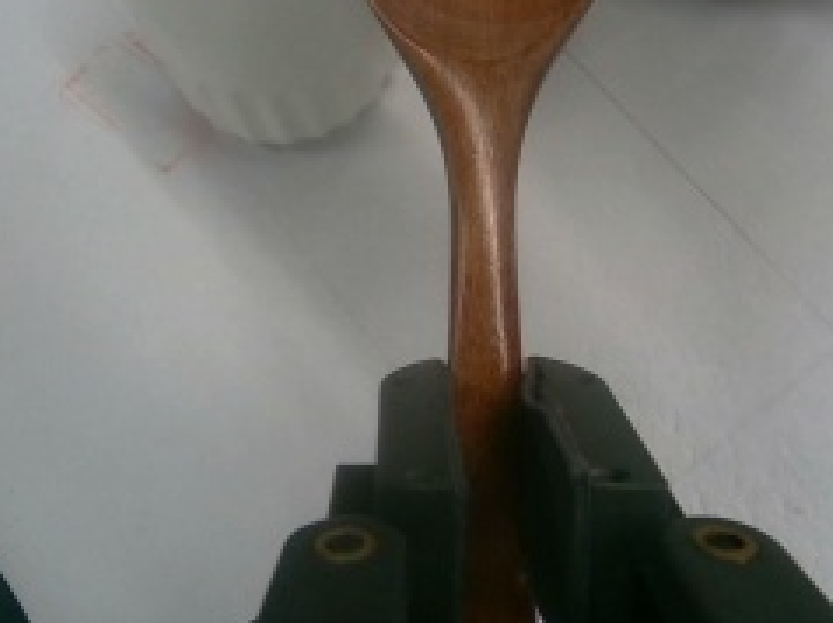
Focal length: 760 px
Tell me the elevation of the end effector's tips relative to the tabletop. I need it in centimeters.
The tips are 7.5 centimeters up.

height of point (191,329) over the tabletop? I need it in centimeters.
It's 0.0 centimeters up.

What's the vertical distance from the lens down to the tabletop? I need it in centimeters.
The camera is at 18.7 centimeters.

